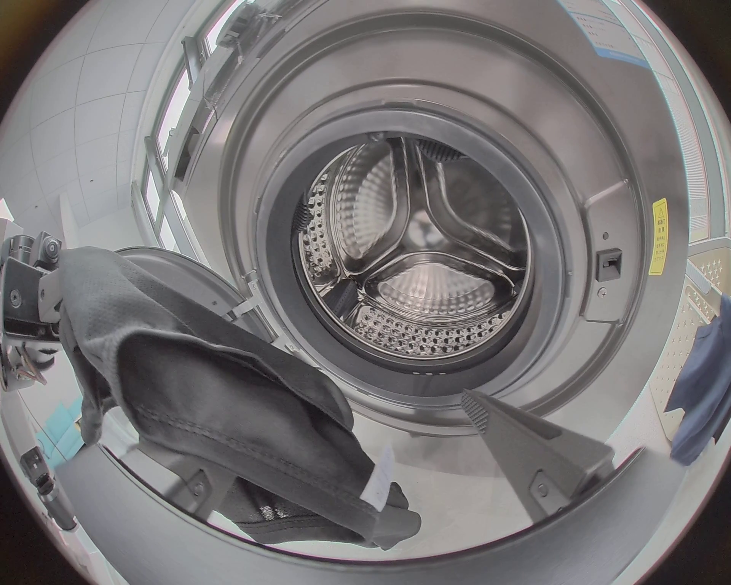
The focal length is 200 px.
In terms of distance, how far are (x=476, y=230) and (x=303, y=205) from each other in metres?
0.34

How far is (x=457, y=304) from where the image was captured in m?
0.47

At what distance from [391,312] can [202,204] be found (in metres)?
0.48

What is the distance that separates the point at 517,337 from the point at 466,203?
0.29 m

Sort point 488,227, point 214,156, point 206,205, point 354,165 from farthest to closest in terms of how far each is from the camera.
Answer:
point 354,165
point 488,227
point 206,205
point 214,156

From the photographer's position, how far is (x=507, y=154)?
88 mm

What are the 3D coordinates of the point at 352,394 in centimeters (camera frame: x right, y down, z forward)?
(-2.3, 17.1, 30.8)

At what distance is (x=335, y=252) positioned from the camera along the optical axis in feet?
1.78

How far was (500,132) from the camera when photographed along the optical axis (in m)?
0.09

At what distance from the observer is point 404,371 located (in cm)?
30.3

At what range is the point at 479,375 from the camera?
205mm

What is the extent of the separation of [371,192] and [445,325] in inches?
14.73

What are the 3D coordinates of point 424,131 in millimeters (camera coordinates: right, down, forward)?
(36, -100, 100)

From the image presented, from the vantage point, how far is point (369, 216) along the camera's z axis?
0.47 m

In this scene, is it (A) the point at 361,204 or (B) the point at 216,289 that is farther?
(A) the point at 361,204

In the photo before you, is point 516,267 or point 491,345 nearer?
point 491,345

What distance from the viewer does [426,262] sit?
1.487 ft

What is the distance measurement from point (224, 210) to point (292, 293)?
15.4 cm

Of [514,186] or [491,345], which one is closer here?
[514,186]

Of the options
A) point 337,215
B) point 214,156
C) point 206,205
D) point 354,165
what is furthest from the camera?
point 337,215

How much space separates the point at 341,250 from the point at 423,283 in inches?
9.55

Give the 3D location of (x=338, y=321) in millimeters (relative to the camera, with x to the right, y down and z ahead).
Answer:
(-50, 52, 349)

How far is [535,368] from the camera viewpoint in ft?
0.47
